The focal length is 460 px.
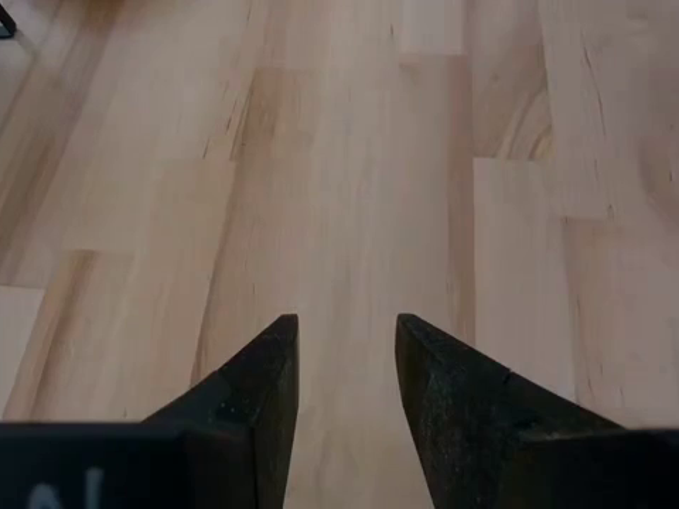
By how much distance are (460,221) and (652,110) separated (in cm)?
15.1

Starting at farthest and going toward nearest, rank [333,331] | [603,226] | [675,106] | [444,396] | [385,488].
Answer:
[675,106], [603,226], [333,331], [385,488], [444,396]

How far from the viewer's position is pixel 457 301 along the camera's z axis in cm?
24.8

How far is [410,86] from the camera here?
0.999ft

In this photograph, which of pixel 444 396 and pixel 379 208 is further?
pixel 379 208

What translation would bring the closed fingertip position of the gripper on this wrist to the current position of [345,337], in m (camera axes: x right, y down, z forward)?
(0.000, 0.023, 0.129)

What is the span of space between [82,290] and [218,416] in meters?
0.23

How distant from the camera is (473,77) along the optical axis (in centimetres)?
30.8

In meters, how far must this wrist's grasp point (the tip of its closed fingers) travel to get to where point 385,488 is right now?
0.14

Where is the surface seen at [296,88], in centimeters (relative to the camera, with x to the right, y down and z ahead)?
(-2.9, -11.0, 30.3)

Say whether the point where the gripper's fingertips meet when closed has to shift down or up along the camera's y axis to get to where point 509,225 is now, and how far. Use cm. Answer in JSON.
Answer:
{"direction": "up", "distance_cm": 3.7}

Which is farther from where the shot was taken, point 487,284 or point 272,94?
point 272,94

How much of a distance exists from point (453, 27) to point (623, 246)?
184 mm

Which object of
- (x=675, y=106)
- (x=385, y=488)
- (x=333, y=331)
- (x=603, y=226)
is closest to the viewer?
(x=385, y=488)

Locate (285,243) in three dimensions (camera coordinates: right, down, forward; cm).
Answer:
(-3.1, -0.6, 25.9)

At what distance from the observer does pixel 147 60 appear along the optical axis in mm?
313

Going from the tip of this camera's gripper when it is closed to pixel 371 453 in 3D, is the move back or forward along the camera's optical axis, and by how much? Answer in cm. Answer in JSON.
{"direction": "forward", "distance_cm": 10.8}

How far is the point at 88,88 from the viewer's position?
0.30 m

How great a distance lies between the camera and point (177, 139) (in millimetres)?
287

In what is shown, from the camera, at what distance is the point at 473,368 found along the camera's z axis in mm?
78

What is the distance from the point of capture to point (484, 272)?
25.5 centimetres

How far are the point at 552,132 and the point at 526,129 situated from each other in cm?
1.6

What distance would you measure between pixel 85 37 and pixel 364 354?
299mm

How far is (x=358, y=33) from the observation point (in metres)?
0.32

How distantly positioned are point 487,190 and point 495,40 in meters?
0.12

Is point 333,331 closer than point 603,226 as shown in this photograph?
Yes

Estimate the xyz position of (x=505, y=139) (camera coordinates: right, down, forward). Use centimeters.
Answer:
(10.2, -7.1, 28.9)
